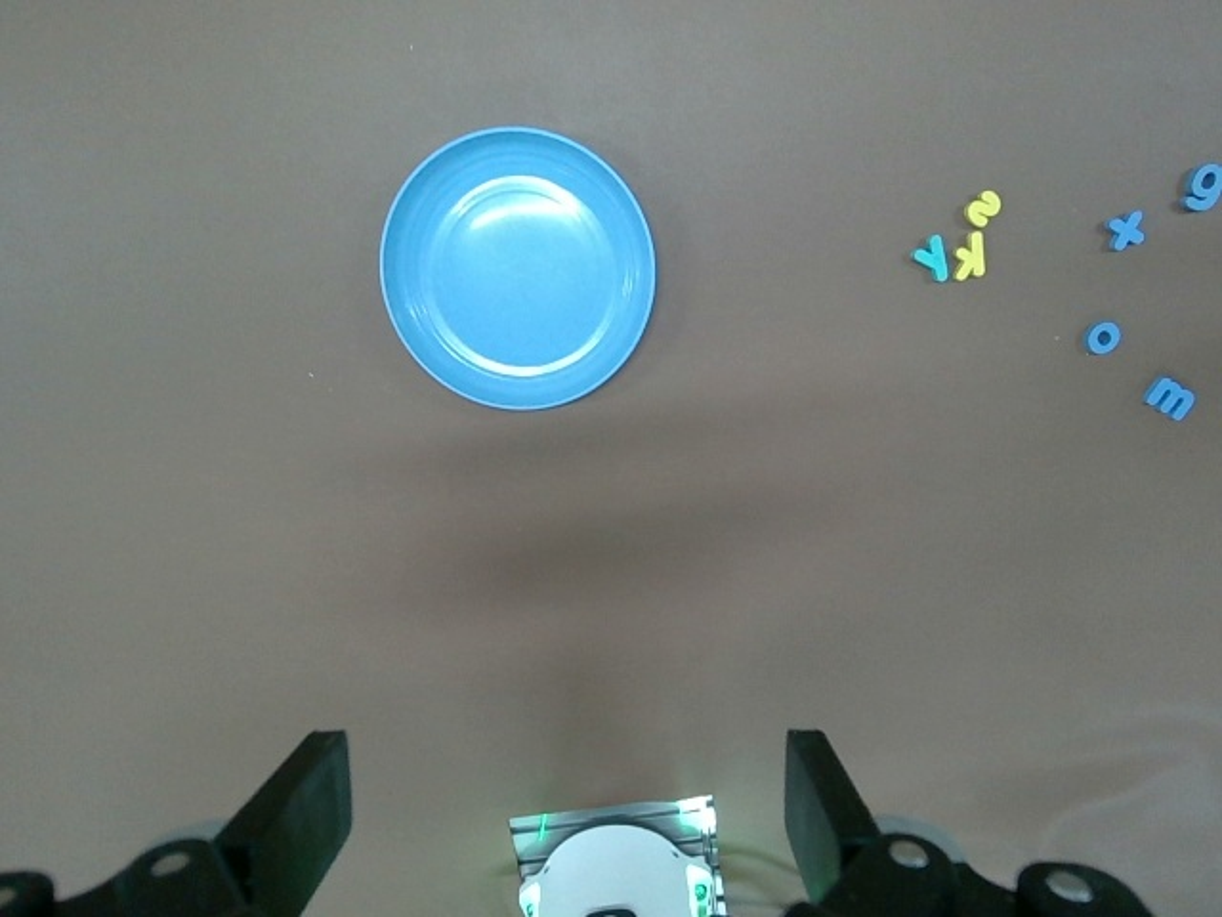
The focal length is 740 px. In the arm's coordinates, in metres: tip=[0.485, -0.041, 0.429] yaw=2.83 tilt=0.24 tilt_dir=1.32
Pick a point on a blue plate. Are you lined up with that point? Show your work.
Blue plate: pixel (520, 268)
Going straight down, the gripper lands at: (593, 373)
Error right in the image ≈ -0.051 m
Error up in the image ≈ 0.078 m
Image right, in the arm's axes = (cos(yaw), sin(yaw)) = (cos(2.83), sin(2.83)) = (-0.952, 0.307)
Image up, in the arm's axes = (-sin(yaw), cos(yaw)) = (-0.307, -0.952)
Move = error right · image right + error up · image up = -0.051 · (-0.952, 0.307) + 0.078 · (-0.307, -0.952) = (0.025, -0.090) m
Target = tip + move = (0.485, -0.041) + (0.025, -0.090) = (0.510, -0.131) m
Length of the move = √(0.025² + (-0.090)²) = 0.093 m
Lined up (within 0.02 m)? 0.093 ≥ 0.02, so no
